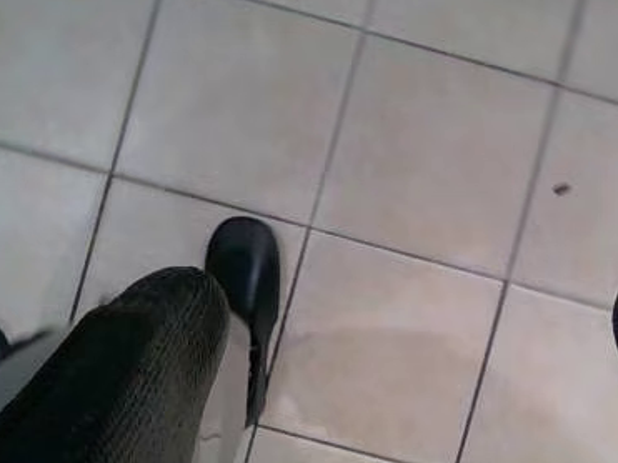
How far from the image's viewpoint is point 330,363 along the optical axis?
651 mm

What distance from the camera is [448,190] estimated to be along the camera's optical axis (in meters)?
0.641

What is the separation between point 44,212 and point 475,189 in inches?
16.33

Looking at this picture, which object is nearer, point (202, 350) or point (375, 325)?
point (202, 350)

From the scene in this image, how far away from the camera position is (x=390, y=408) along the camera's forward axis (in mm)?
649

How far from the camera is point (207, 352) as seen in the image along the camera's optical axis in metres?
0.099

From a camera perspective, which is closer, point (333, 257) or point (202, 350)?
point (202, 350)

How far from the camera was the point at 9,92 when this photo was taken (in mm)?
673

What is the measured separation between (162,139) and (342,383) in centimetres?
29.1

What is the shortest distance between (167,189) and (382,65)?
0.776 feet

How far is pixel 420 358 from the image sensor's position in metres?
0.646

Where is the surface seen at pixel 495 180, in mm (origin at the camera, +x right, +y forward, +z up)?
(180, 637, 49)

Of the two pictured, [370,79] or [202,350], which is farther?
[370,79]

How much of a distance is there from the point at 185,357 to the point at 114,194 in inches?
23.85

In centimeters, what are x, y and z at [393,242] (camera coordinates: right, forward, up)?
(8.2, 64.7, -1.1)

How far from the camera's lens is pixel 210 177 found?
656 millimetres

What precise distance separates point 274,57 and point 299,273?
0.681 ft

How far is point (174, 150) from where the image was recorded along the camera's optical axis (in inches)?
25.88

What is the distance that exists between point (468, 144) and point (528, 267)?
5.25 inches

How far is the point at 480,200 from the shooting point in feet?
2.096

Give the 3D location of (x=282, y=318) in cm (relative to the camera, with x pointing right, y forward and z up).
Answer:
(-2.5, 65.0, -8.4)
